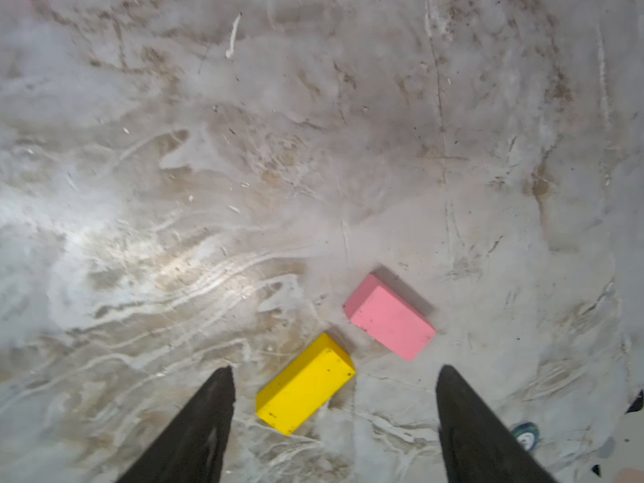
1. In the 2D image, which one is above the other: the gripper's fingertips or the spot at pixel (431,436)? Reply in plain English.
In the 2D image, the gripper's fingertips are above the spot at pixel (431,436).
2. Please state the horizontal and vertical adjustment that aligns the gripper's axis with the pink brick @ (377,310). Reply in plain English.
It's 2 centimetres right and 5 centimetres down in the gripper's frame.
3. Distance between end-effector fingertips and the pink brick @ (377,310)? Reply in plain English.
10 centimetres in a straight line.
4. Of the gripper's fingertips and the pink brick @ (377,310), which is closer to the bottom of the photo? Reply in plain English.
The gripper's fingertips are nearer the bottom of the photo than the pink brick @ (377,310).
